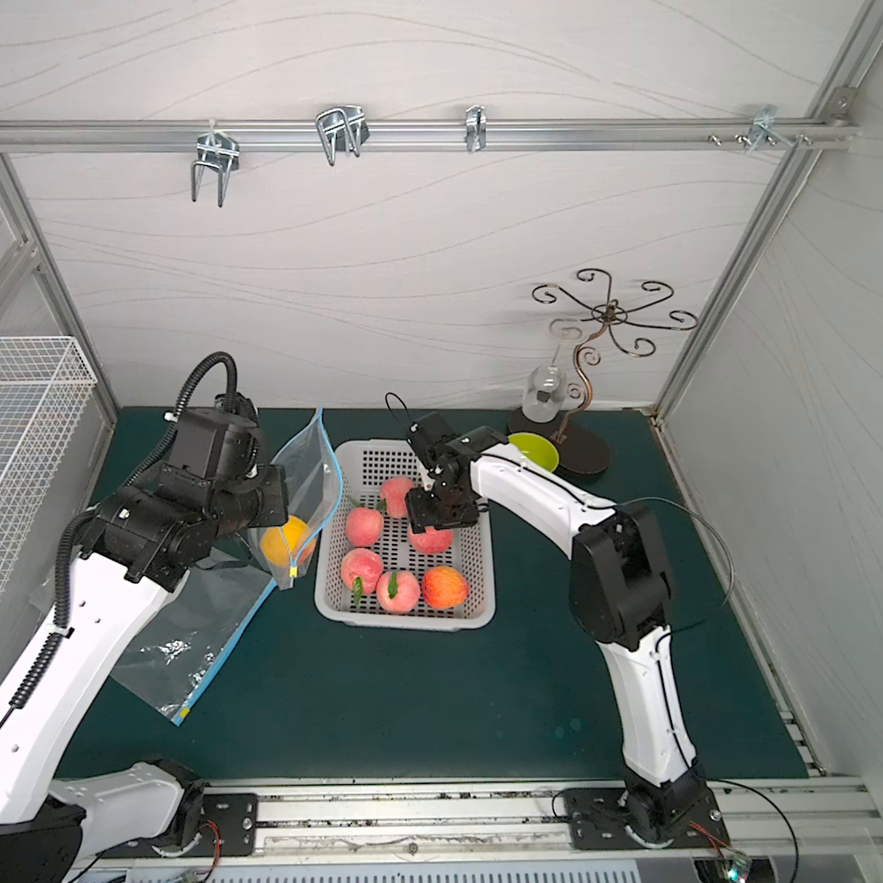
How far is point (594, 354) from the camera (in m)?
1.001
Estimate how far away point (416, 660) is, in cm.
90.3
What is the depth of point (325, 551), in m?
0.903
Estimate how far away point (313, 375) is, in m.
1.161
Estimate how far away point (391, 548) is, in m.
1.016
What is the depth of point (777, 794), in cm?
79.2
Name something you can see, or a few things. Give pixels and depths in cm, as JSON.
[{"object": "orange red peach front", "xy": [444, 587], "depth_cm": 90.3}, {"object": "pink peach", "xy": [399, 591], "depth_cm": 89.1}, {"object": "aluminium base rail", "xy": [454, 816], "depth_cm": 76.5}, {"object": "brown metal hook stand", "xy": [579, 446], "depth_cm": 114.9}, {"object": "metal hook", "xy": [763, 127], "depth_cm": 78.0}, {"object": "aluminium top rail", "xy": [713, 135], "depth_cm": 80.1}]
